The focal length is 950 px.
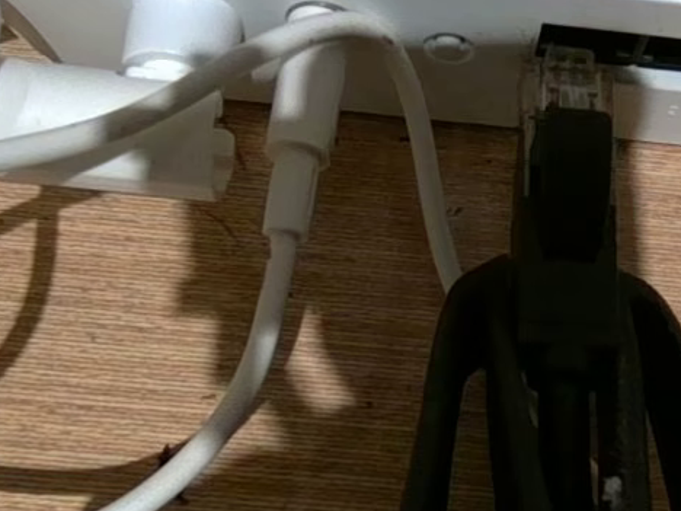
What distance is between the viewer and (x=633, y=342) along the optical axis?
9.6cm

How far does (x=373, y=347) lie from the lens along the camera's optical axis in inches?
5.12

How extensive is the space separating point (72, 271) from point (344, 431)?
0.04m

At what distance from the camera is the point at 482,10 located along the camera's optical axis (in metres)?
0.11

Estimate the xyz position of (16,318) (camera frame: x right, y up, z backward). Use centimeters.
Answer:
(-4.4, -0.9, -13.5)

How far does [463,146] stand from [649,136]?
2.7cm

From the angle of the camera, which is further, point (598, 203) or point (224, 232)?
point (224, 232)

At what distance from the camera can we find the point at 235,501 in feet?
0.40

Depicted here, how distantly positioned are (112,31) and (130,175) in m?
0.03

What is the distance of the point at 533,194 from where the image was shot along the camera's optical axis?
0.11 m

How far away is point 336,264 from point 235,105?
0.03 meters

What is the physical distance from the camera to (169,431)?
0.13 meters

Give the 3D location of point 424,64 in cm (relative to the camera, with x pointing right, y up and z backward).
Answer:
(1.1, 2.5, -12.7)

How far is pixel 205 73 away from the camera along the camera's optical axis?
0.372 ft

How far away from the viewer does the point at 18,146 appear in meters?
0.10

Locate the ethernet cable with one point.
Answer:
(566,185)

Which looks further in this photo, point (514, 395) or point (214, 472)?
point (214, 472)
